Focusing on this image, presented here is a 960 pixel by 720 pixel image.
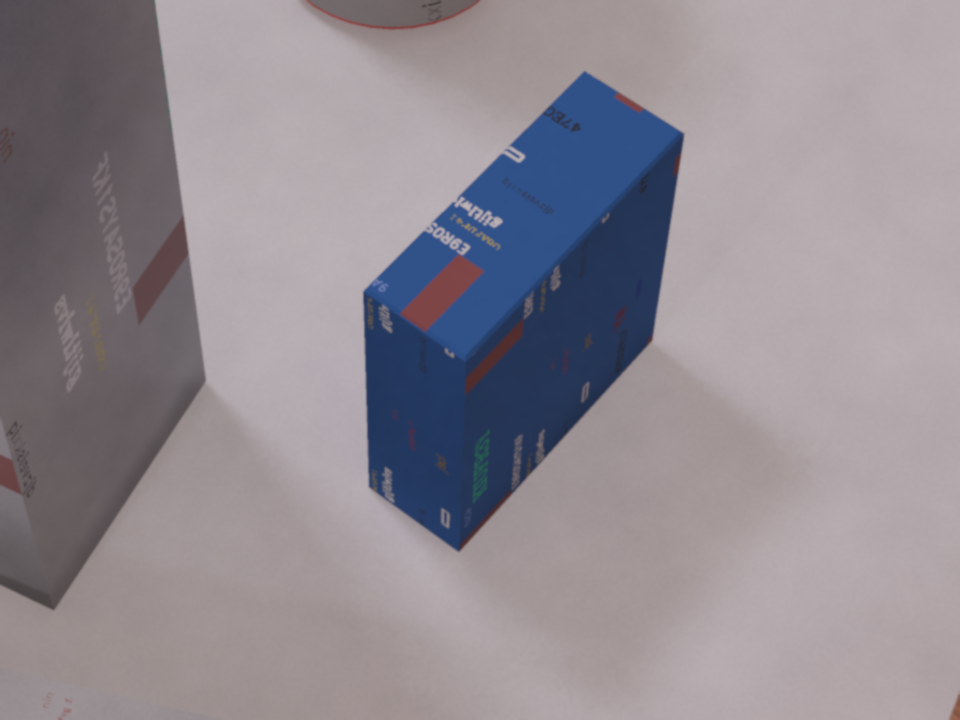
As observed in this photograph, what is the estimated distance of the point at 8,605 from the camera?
22.13 inches

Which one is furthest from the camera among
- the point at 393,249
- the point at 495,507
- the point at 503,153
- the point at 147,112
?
the point at 393,249

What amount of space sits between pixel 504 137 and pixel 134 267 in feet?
0.482

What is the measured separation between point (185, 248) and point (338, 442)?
0.069 m

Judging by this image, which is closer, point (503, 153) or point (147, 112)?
point (147, 112)

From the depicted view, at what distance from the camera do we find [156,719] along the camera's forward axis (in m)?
0.523

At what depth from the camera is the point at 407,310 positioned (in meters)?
0.506

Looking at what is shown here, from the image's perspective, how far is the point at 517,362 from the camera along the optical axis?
0.528 meters

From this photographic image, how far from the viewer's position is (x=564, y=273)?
520mm

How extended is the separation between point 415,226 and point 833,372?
11.3 centimetres

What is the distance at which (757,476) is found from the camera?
1.920 feet

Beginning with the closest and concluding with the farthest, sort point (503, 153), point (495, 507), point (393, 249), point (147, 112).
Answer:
point (147, 112), point (503, 153), point (495, 507), point (393, 249)

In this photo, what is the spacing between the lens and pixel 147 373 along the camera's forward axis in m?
0.555

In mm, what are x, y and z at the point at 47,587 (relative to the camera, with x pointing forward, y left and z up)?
(551, 98, -52)

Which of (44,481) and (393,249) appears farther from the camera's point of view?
(393,249)

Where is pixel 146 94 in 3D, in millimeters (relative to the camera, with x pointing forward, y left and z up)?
(490, 67, 54)

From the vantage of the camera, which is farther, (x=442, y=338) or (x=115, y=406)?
(x=115, y=406)

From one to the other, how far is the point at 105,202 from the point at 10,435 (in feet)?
0.169

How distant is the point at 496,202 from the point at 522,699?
4.55 inches

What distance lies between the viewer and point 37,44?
1.429ft

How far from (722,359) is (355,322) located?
0.092 meters

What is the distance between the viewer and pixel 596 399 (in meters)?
0.593

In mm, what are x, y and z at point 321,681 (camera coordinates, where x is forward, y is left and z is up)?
(554, 36, -73)
